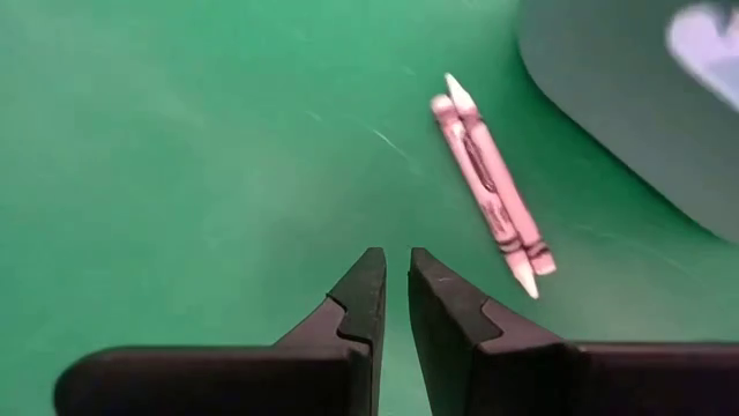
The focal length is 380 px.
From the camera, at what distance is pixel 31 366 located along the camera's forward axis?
0.19 meters

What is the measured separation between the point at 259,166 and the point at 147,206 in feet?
0.20

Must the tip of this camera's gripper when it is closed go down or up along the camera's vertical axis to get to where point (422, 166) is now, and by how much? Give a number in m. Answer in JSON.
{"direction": "up", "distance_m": 0.036}

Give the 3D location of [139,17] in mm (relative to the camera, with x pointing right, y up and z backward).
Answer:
(-119, 98, -194)

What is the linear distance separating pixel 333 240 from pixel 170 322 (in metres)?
0.09

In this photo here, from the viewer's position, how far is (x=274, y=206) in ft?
0.58

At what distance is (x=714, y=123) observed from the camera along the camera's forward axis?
0.297 feet

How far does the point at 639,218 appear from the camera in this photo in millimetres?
156

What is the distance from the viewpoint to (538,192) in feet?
0.53

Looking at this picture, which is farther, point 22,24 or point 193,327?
point 22,24

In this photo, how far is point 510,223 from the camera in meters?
0.16

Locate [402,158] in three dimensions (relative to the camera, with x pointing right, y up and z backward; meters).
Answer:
(0.016, 0.021, -0.171)

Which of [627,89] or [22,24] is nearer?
[627,89]

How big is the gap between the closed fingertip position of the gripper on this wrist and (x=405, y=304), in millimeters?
62

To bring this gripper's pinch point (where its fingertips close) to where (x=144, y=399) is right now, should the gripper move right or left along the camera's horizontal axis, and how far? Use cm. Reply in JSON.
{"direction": "left", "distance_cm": 3.1}

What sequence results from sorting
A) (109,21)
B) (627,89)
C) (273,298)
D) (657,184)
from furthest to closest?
(109,21) > (273,298) > (657,184) > (627,89)

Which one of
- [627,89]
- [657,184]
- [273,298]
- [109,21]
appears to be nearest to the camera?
[627,89]

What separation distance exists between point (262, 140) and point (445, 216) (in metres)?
0.09

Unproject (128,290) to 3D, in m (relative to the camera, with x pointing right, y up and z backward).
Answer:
(-0.117, -0.042, -0.183)

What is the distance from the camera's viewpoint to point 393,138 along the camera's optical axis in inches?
6.78

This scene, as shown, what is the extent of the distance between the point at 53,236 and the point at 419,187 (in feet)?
0.61

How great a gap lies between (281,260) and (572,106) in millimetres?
139

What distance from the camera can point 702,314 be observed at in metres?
0.15

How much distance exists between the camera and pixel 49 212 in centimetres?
19.2

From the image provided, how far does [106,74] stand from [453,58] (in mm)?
176

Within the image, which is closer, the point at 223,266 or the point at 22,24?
the point at 223,266

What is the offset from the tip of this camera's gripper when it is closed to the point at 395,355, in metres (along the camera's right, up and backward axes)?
(0.002, -0.047, -0.055)
